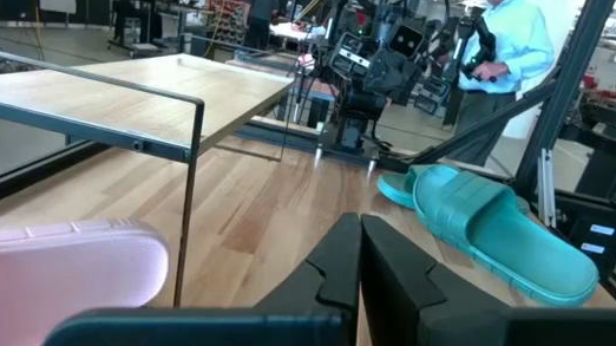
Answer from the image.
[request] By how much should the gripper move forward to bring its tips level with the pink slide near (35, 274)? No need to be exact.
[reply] ~89 mm
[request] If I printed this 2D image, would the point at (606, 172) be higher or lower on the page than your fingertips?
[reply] Higher
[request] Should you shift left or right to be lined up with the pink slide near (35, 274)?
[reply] Left
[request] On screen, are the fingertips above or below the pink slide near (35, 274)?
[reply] Above
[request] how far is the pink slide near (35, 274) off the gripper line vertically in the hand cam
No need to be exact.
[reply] Down by 79 mm
